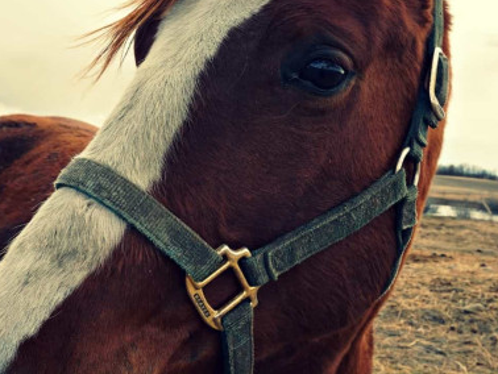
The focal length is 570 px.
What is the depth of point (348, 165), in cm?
43.4
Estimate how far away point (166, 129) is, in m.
0.399
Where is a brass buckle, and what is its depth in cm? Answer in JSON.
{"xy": [235, 302], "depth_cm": 40.5}
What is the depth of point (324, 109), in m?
0.419
